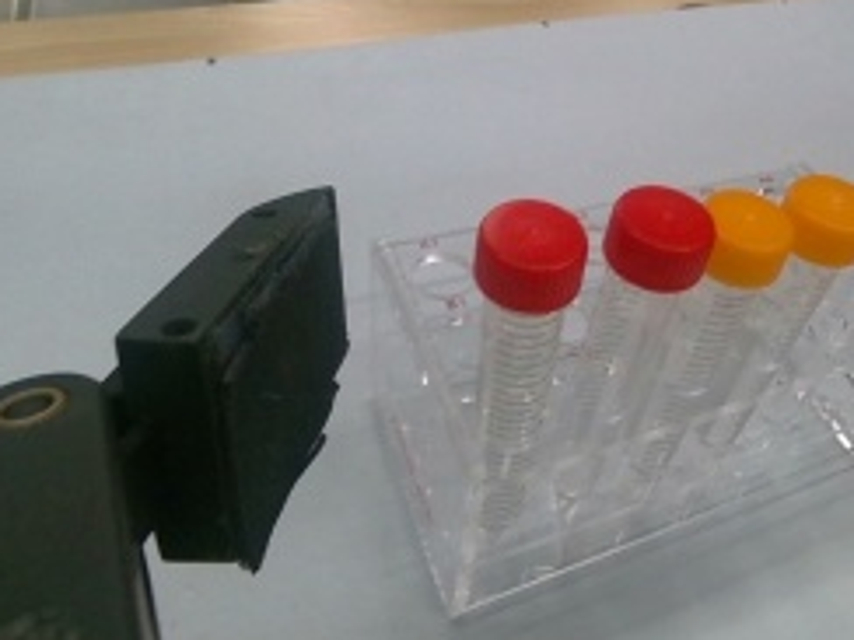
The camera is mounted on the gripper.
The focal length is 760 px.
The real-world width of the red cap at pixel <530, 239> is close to 0.02 metres.
